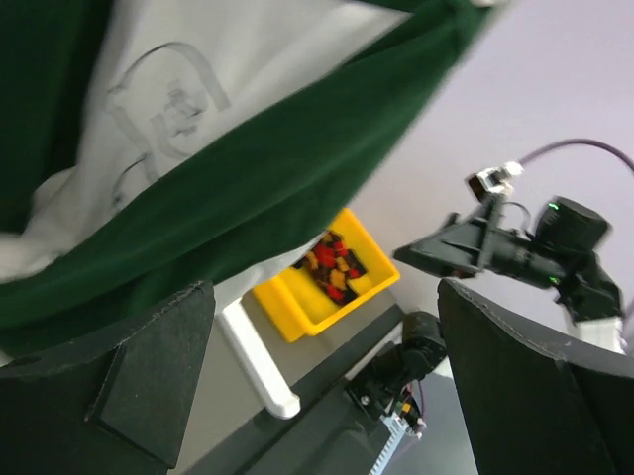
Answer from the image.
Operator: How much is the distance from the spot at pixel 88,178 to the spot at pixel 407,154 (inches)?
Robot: 28.7
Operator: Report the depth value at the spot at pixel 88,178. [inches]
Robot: 12.6
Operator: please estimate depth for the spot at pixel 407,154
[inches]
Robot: 36.0
